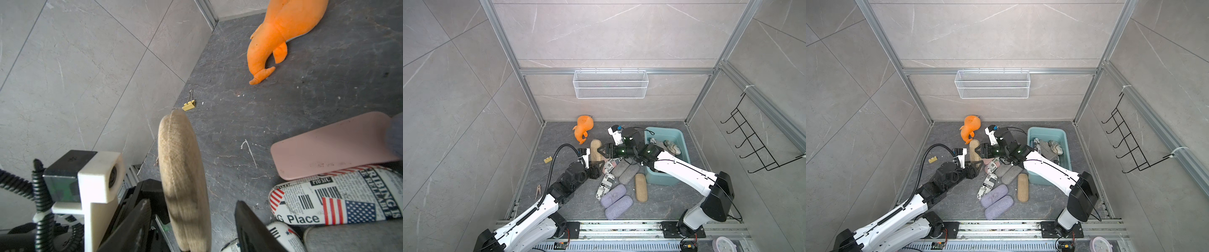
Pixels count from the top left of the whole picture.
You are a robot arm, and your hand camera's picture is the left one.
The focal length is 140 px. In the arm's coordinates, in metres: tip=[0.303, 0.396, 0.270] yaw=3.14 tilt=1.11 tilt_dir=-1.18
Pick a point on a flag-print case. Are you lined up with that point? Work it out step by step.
Flag-print case: pixel (338, 196)
Going straight down, the gripper lands at: (271, 209)
Error right in the image ~ 0.093 m
Error up in the image ~ 0.016 m
Image right, in the arm's axes = (cos(yaw), sin(yaw)) = (cos(3.14), sin(3.14)) = (-1.000, 0.002)
Image up, in the arm's axes = (-sin(yaw), cos(yaw)) = (-0.002, -1.000)
Move = error right * image right + error up * image up = 0.093 * (-1.000, 0.002) + 0.016 * (-0.002, -1.000) = (-0.093, -0.016) m
Target = tip + move = (0.303, 0.396) + (-0.093, -0.016) = (0.210, 0.380) m
Length of the move = sqrt((-0.093)**2 + (-0.016)**2) = 0.094 m
Lined up (within 0.02 m)? 0.094 >= 0.02, so no
